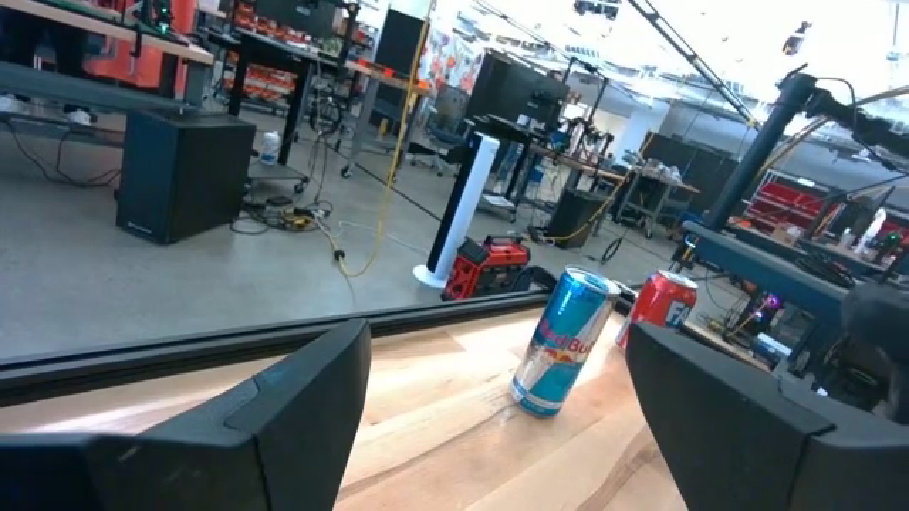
**Width of the blue-and-silver slim can at (585, 295) please. Report lengths in m. Return JSON.**
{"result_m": 0.048}

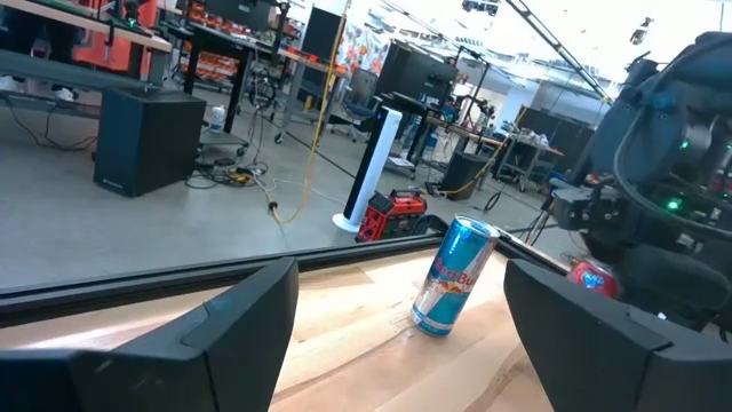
**Width of the can at (471, 236) please. Report lengths in m. Return JSON.**
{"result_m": 0.048}

